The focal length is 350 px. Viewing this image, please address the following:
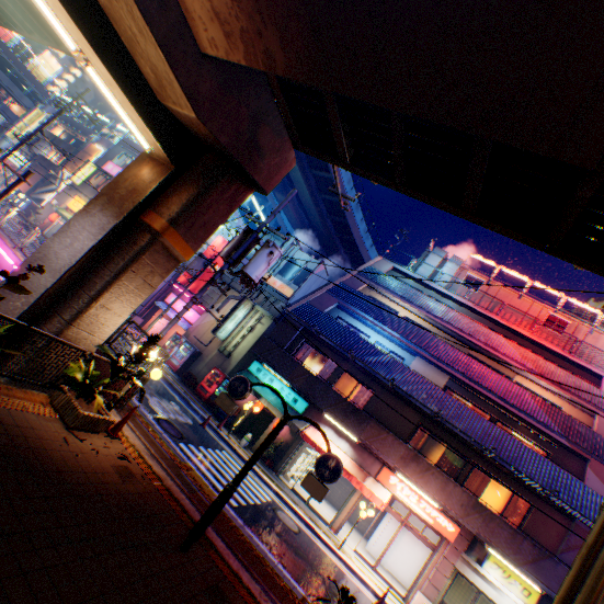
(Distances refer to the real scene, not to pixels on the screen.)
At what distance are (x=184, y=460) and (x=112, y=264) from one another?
6482 mm

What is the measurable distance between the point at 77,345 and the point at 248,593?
6550mm

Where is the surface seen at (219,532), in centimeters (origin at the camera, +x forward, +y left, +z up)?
(853, 203, -570)

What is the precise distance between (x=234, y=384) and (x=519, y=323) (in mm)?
23775

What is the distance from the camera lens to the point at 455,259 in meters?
27.5

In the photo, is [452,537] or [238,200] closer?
[238,200]

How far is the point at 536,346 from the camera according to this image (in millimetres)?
23729

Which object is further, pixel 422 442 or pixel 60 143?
pixel 60 143

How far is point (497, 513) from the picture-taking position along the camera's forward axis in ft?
52.5

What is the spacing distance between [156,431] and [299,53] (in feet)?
36.9

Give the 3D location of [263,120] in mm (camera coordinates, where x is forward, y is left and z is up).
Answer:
(9202, 988, 4683)

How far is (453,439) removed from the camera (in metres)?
17.3

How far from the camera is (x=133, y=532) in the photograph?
19.8ft

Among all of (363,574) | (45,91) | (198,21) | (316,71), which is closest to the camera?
(316,71)

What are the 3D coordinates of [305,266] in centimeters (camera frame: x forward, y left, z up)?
(2584, -24, 255)

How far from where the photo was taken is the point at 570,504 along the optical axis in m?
14.2

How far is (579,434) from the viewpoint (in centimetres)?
1718

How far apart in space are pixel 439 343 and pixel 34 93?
232 feet

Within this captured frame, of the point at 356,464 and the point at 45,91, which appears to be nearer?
the point at 356,464

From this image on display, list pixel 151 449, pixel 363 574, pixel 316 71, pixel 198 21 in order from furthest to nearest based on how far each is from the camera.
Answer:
pixel 363 574 → pixel 151 449 → pixel 198 21 → pixel 316 71

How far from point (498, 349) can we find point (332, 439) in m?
11.8

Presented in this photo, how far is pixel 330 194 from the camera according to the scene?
42.2 meters

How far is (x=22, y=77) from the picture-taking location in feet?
177
